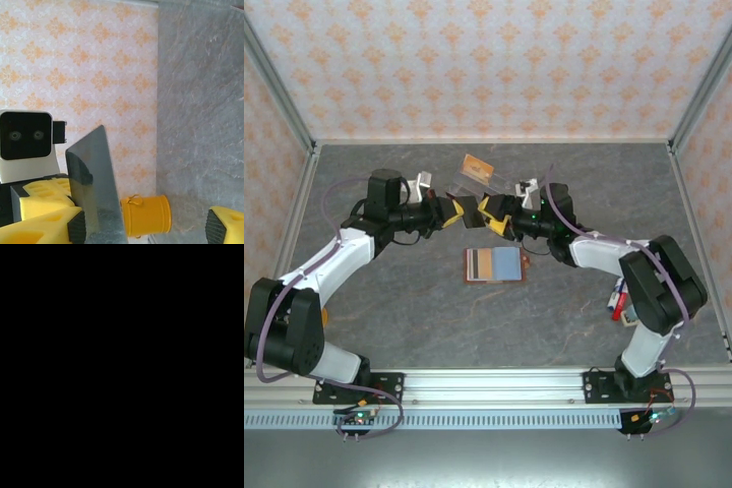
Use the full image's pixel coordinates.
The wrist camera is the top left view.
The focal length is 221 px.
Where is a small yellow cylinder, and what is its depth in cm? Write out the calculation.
Location: (159, 215)
Endpoints: (144, 197), (150, 234)
Size in pixels = sqrt((150 - 144)**2 + (234 - 197)**2) = 37 px
Real size ~ 8.9 cm
Distance from the camera = focal length * real size / size in pixels = 221 * 8.9 / 37 = 53.2 cm
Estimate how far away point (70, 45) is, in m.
0.63
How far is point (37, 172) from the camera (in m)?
0.20
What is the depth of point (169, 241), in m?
0.53
